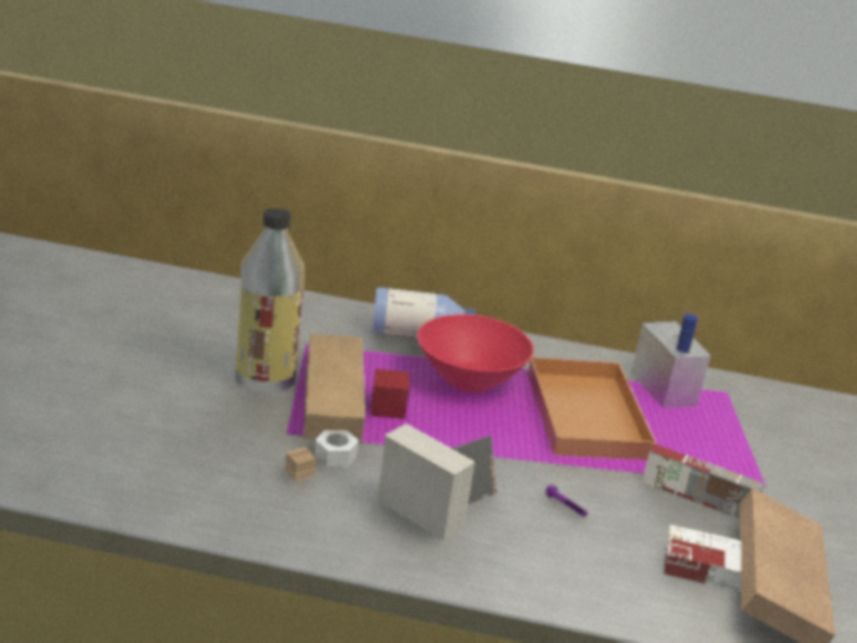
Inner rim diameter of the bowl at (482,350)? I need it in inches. 5.3
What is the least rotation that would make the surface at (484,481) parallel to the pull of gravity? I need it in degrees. 21
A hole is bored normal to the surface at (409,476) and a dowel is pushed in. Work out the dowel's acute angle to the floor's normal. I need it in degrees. 90
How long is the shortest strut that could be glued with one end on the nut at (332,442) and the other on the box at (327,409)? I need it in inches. 0.3
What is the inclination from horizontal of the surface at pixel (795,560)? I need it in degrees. 19
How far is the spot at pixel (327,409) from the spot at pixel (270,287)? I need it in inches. 5.8
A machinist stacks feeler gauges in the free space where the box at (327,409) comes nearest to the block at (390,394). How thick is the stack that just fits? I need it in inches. 0.4
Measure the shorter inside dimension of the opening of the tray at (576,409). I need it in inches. 4.3
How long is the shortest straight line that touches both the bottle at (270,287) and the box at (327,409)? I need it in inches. 0.5
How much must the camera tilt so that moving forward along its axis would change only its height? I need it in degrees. 63
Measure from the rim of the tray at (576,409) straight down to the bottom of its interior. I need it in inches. 0.9
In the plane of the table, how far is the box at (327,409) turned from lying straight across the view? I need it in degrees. 86
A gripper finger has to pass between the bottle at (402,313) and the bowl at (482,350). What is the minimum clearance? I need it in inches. 0.8
